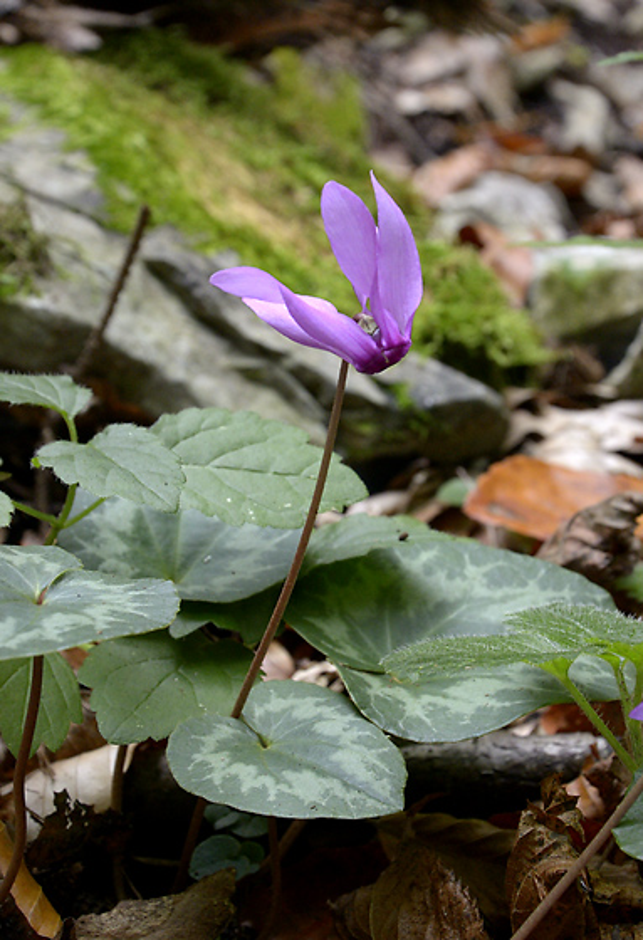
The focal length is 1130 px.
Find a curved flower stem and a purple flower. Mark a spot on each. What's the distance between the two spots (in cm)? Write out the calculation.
Curved flower stem: pixel (274, 613), depth ~ 23.1 cm
Purple flower: pixel (366, 276), depth ~ 22.0 cm
Gap in the image plane ~ 7.0 cm
Depth gap = 23.1 - 22.0 = 1.1 cm
Distance = sqrt(gap in the image plane**2 + depth gap**2) = sqrt(7.0**2 + 1.1**2) = 7.1 cm
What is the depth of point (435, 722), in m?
0.246
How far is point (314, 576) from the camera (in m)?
0.289
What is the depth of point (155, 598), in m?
0.217
